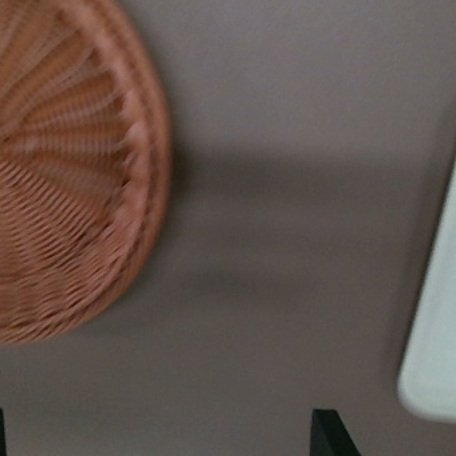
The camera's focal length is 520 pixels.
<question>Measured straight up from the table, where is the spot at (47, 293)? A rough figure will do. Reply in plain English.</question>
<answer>It's 3 cm up.</answer>
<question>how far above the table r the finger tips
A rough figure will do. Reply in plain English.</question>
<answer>The tips are 25 cm up.</answer>
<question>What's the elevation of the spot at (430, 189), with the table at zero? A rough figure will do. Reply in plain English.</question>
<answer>Its height is 0 cm.</answer>
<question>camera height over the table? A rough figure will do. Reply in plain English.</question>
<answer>The camera is at 38 cm.</answer>
